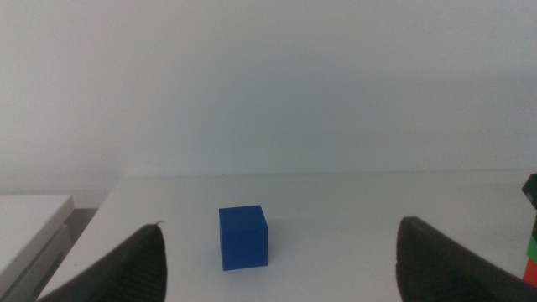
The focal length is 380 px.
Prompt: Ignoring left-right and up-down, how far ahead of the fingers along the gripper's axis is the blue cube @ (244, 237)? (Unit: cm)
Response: 24.8

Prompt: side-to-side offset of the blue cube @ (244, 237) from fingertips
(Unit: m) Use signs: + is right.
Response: -0.029

